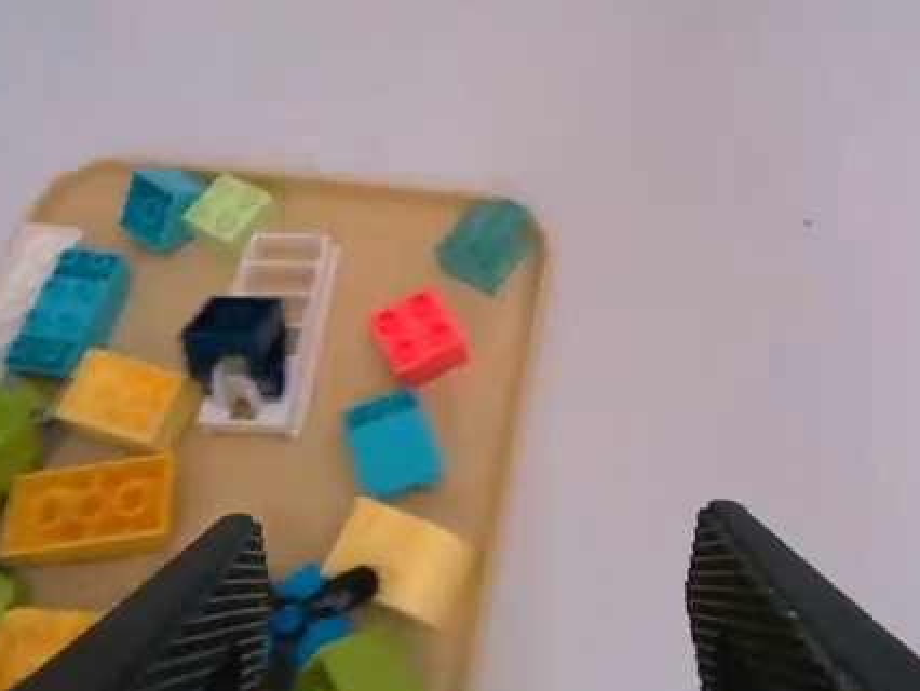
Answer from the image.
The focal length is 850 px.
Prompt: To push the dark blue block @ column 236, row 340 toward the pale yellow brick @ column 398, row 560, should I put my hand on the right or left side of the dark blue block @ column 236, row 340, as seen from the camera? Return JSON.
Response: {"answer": "left"}

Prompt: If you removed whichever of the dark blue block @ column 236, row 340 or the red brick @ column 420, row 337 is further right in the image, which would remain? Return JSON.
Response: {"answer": "the dark blue block"}

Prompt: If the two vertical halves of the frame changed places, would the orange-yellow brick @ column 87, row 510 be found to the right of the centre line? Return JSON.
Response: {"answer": "yes"}

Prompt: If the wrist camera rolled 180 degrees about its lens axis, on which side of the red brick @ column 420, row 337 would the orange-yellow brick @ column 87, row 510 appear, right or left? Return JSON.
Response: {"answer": "right"}

